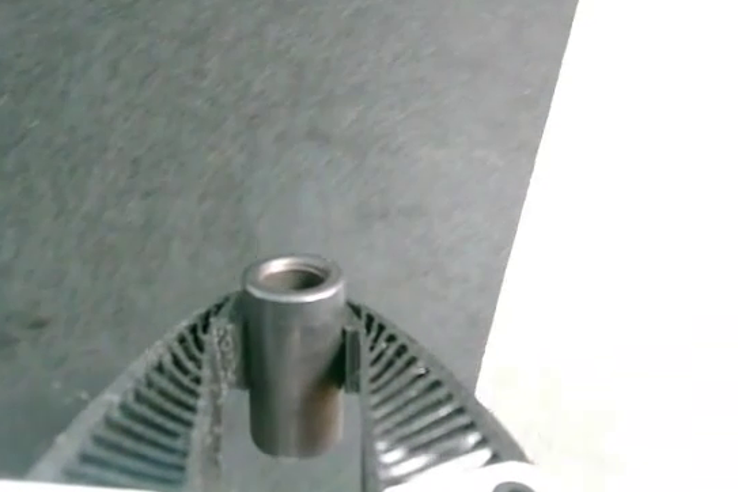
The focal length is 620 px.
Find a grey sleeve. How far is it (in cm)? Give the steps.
Position in the image: (294, 390)
Opposite edges: (291, 255), (301, 458)
Span in the image = √((301 − 291)² + (458 − 255)²) = 203 px
Actual span ≈ 4.2 cm
Depth = focal length × actual span / span in the image = 620 × 4.2 / 203 = 12.8 cm
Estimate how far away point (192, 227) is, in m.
0.21
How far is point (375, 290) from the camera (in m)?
0.22
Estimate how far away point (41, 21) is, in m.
0.22
